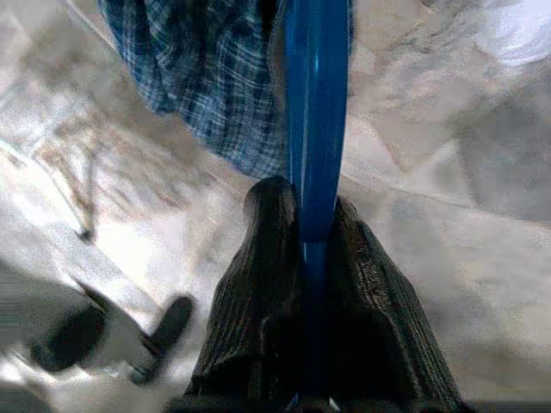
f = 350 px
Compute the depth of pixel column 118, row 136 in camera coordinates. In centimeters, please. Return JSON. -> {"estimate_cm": 92.1}
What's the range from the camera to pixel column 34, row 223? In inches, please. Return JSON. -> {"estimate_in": 34.5}
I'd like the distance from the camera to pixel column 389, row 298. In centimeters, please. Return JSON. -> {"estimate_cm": 6.1}
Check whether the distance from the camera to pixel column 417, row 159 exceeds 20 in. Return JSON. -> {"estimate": true}
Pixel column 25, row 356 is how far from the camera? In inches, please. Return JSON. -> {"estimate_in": 14.2}
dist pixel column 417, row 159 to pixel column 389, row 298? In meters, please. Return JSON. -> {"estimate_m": 0.763}
